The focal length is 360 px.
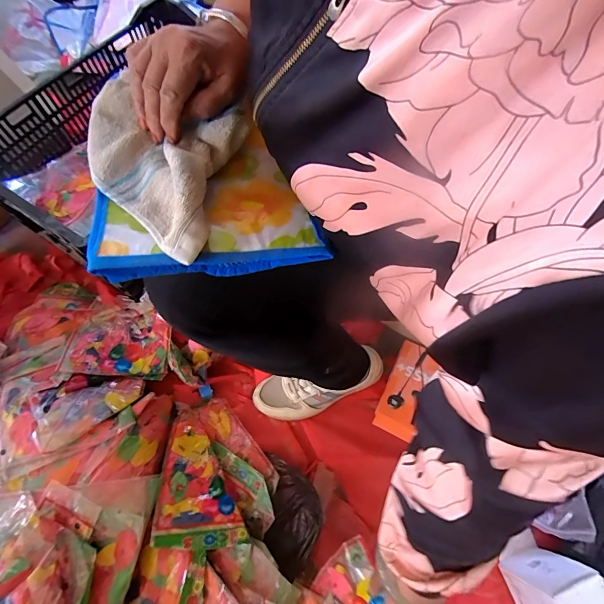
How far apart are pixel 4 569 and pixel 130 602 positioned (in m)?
0.18

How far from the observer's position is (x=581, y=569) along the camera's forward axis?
48.2cm

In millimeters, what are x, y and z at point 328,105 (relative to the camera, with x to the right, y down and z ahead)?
(15, -114, 201)

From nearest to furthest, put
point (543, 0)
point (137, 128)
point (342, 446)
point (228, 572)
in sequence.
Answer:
1. point (543, 0)
2. point (137, 128)
3. point (228, 572)
4. point (342, 446)

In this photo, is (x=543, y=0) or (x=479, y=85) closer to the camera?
(x=543, y=0)

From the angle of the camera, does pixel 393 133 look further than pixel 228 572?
No

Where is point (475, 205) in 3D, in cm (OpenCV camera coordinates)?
(8.0, -4.5, 16.4)

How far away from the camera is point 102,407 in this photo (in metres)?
0.60

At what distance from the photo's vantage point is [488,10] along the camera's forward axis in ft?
0.41

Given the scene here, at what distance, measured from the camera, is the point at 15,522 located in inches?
21.07

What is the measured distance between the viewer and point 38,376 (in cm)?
61.9

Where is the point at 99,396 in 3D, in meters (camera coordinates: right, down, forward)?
(-0.350, 0.161, 0.614)

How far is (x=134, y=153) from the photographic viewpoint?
32.8 centimetres

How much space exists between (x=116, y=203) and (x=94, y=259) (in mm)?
66

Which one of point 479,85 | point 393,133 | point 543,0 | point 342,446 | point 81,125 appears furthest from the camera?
point 81,125

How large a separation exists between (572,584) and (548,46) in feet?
2.05

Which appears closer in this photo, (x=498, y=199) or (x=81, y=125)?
(x=498, y=199)

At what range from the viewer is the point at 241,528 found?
557mm

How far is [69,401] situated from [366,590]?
1.735ft

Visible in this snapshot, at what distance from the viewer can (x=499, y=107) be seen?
0.14 meters

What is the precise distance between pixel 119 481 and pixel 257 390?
0.25 m

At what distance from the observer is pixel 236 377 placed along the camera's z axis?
685 mm

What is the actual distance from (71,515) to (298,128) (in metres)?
0.63
